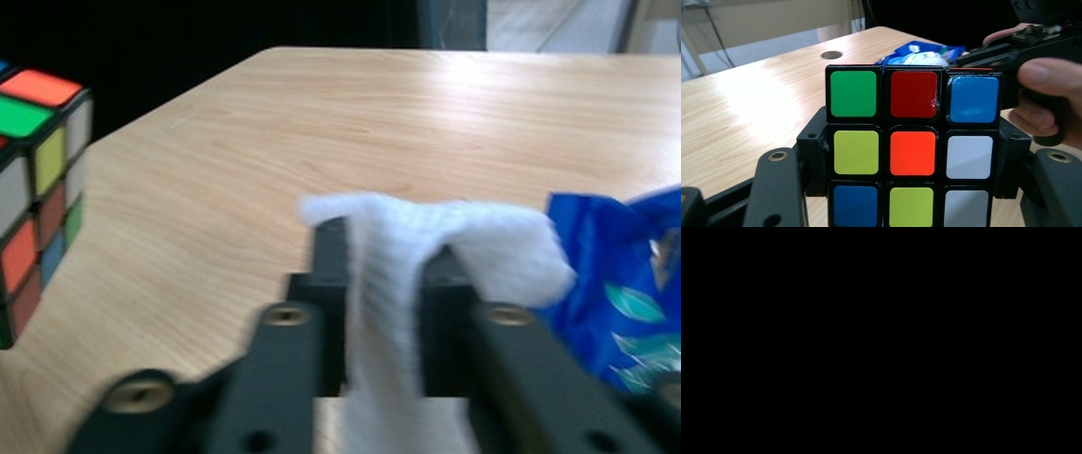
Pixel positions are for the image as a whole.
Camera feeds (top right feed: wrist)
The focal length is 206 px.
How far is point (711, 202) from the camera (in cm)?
6.1
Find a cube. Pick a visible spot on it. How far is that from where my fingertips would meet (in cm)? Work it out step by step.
Where the fingertips would meet: at (899, 117), depth ~ 11.2 cm
Cube: at (913, 146), depth ~ 7.4 cm
Ahead = object depth - fingertip depth = 7.4 - 11.2 = -3.8 cm
Right of the fingertips ~ 0.2 cm
Down from the fingertips ~ 1.0 cm
Straight-line distance = sqrt(ahead**2 + right**2 + down**2) = sqrt((-3.8)**2 + 0.2**2 + 1.0**2) = 3.9 cm
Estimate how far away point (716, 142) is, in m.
0.257
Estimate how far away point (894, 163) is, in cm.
7.5
